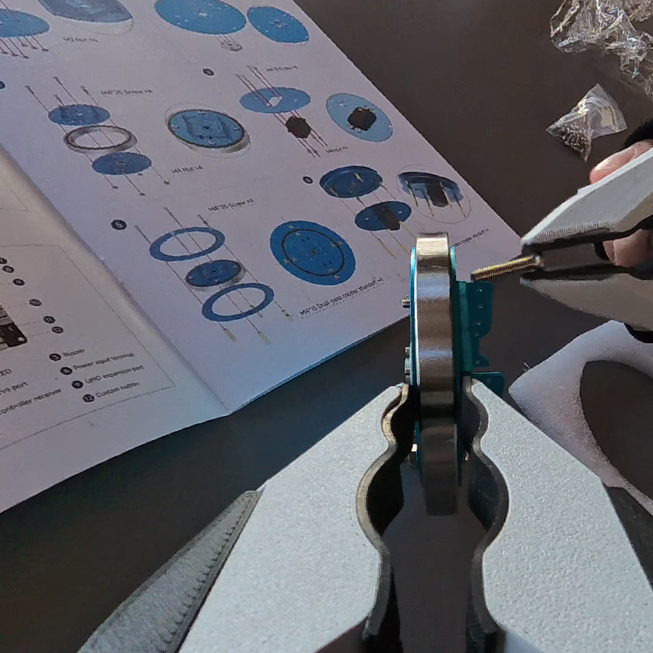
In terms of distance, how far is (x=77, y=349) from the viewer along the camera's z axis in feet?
0.64

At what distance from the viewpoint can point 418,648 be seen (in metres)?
0.16

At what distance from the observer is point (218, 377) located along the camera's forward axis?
0.692 ft

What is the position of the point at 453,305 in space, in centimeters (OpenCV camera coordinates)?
(3.6, -0.4, 14.2)

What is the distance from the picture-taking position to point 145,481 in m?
0.18

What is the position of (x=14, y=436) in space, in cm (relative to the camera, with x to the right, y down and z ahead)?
(-8.5, 3.5, 16.9)

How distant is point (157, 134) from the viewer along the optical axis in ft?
0.94

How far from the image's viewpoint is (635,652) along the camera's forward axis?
53 mm

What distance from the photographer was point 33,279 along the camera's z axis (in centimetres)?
20.9

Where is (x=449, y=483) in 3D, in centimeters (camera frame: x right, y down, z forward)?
(3.5, 4.5, 13.8)

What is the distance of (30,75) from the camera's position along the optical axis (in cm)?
28.5

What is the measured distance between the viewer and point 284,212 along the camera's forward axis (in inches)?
10.91
